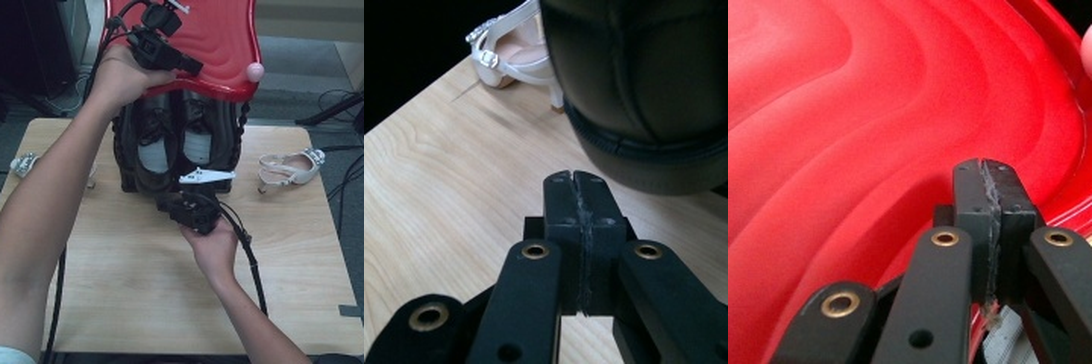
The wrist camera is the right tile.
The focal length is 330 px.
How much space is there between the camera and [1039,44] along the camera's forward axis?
156 mm

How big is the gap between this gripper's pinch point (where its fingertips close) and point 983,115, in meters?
0.04

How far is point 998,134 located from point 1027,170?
0.064ft

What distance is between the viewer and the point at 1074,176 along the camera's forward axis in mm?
134

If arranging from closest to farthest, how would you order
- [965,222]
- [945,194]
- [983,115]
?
[965,222] → [945,194] → [983,115]

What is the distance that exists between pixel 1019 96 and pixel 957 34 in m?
0.04

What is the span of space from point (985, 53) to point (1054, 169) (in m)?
0.06

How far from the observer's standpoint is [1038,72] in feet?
0.50

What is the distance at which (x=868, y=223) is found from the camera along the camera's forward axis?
11.2 cm

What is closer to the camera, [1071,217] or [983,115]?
[1071,217]

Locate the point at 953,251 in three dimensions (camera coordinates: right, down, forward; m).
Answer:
(0.009, 0.014, 0.068)

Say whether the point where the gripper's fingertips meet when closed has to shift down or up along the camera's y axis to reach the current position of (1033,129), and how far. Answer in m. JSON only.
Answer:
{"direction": "up", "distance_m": 0.025}

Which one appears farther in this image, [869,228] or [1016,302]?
[869,228]

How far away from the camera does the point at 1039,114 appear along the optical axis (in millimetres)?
145

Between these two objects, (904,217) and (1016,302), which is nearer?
(1016,302)

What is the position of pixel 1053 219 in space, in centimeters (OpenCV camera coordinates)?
(5.1, 1.3, 11.2)

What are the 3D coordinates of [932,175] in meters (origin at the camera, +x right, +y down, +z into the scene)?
(0.008, -0.002, 0.120)

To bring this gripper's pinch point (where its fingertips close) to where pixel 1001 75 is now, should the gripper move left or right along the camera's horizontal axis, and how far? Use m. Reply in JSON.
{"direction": "right", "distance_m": 0.019}

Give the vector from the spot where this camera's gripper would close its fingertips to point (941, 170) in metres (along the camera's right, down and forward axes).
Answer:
(-0.011, -0.006, 0.010)

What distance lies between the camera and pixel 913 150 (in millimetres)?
125

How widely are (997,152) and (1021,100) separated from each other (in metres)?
0.03

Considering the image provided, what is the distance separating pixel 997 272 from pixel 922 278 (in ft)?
0.10

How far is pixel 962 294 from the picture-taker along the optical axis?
5.7cm

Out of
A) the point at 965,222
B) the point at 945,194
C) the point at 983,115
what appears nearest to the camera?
the point at 965,222

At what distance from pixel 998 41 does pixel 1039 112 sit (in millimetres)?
40

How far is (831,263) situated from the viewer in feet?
0.35

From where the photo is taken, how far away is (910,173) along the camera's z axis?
12.1 centimetres
